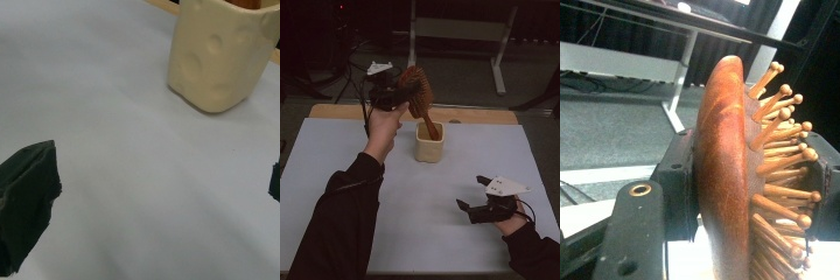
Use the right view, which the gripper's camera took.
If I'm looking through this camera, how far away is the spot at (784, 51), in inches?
Approximately 50 inches.
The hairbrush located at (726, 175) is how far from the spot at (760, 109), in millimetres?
Approximately 44 millimetres.
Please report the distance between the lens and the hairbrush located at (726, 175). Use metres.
Approximately 0.07 metres.
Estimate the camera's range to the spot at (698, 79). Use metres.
Approximately 2.31 metres.
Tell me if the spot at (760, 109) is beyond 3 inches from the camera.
Yes.
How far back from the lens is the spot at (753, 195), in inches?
Approximately 3 inches.
